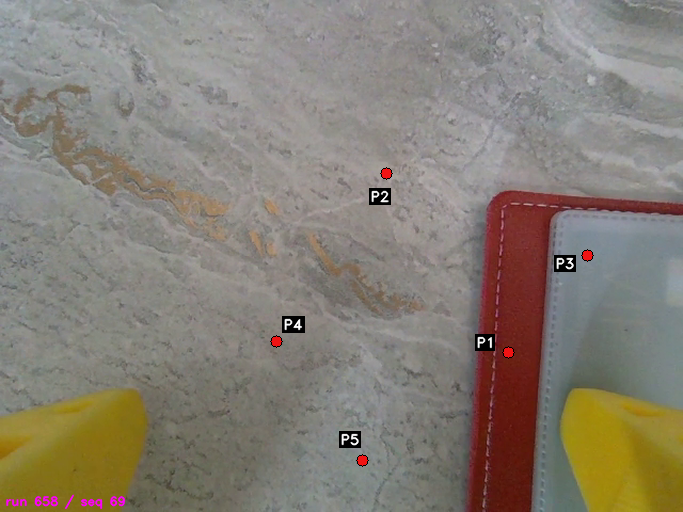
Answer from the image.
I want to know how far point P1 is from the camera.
0.099m
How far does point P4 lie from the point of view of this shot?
0.104m
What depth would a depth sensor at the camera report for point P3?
0.099m
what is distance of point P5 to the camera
0.101m
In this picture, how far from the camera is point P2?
0.106m
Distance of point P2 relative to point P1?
0.053m
